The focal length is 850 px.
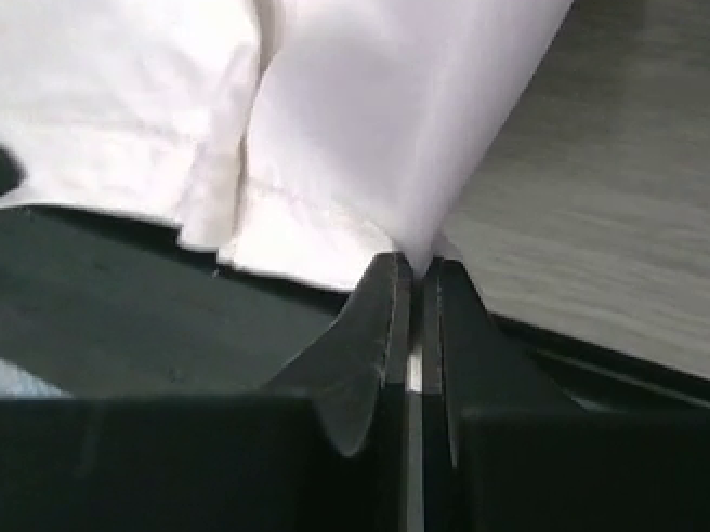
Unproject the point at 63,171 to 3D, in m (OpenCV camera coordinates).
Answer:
(-0.094, -0.031, 0.283)

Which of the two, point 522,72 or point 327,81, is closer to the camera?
point 522,72

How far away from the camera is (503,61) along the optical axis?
0.601 feet

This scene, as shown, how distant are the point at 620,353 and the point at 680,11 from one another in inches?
3.71

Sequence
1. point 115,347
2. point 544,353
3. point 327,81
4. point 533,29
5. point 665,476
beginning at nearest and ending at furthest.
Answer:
point 665,476, point 533,29, point 327,81, point 544,353, point 115,347

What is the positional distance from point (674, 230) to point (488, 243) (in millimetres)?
53

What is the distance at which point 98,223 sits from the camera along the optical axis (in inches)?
13.28

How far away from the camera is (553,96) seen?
0.198 m

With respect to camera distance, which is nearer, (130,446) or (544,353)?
(130,446)

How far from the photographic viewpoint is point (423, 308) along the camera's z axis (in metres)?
0.116

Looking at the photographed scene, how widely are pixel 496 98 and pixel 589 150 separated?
0.028m

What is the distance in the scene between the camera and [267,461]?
0.120 ft

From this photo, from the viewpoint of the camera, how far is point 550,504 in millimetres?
33

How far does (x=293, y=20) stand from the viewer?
8.64 inches

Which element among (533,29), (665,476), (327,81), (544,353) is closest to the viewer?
(665,476)

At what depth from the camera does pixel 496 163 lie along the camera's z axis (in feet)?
0.711

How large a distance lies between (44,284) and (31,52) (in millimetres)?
133

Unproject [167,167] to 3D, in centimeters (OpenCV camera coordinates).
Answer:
(-5.8, -3.1, 26.8)

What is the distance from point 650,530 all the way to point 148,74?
9.69 inches

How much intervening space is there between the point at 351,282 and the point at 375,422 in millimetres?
176

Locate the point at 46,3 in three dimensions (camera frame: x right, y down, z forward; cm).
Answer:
(-9.7, -8.3, 26.8)

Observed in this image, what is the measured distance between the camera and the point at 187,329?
1.093 feet

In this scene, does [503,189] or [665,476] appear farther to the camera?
[503,189]
